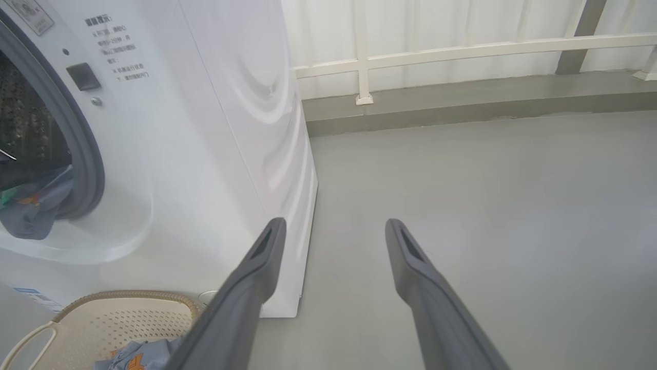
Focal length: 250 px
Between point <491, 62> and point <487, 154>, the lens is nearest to point <487, 154>.
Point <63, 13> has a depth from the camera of 0.16 m.
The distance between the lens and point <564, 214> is 0.55 m.
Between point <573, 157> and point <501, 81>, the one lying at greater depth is point <501, 81>.
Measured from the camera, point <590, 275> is 0.44 m away.
